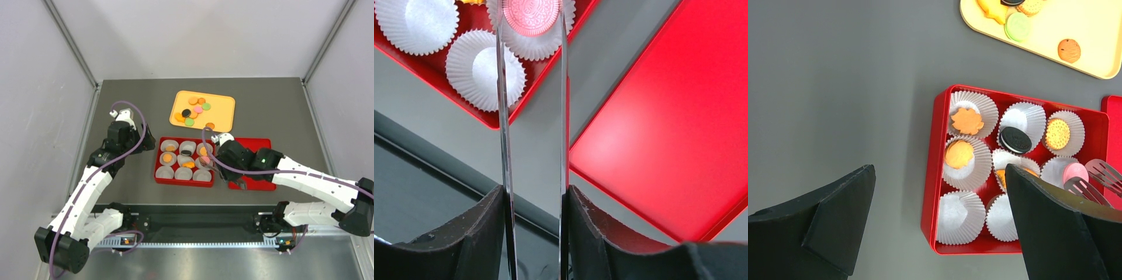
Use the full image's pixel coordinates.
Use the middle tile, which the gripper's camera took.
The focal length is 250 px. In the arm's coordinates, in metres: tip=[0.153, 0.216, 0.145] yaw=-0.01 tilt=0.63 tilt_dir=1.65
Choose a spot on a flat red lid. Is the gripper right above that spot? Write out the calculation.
Flat red lid: pixel (659, 127)
Going straight down, the gripper lands at: (546, 143)
Offset right in the picture ≈ 0.120 m
Offset up in the picture ≈ 0.021 m
Picture right, in the arm's axes = (cos(yaw), sin(yaw)) = (cos(-0.01), sin(-0.01)) = (1.000, -0.010)
Picture up, in the arm's axes = (-sin(yaw), cos(yaw)) = (0.010, 1.000)
Move = offset right · picture right + offset up · picture up = 0.120 · (1.000, -0.010) + 0.021 · (0.010, 1.000) = (0.120, 0.020) m
Goal = tip + move = (0.153, 0.216) + (0.120, 0.020) = (0.273, 0.236) m
Distance to move = √(0.120² + 0.020²) = 0.122 m
Lined up (within 0.02 m)? 0.122 ≥ 0.02, so no
